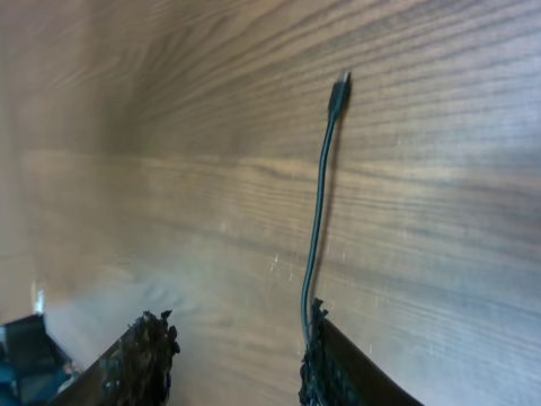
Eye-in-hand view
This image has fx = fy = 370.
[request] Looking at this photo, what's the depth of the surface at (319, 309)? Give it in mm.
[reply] The surface at (319, 309) is at a depth of 290 mm.
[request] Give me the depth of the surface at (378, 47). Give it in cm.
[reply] Measured from the camera, the surface at (378, 47) is 23 cm away.
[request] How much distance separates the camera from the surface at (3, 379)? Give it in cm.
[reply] The surface at (3, 379) lies at roughly 261 cm from the camera.
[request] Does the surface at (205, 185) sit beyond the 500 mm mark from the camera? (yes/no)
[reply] No.
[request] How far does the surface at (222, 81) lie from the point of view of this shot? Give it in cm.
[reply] Along the camera's viewing axis, the surface at (222, 81) is 32 cm out.
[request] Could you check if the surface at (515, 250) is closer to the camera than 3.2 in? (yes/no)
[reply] No.
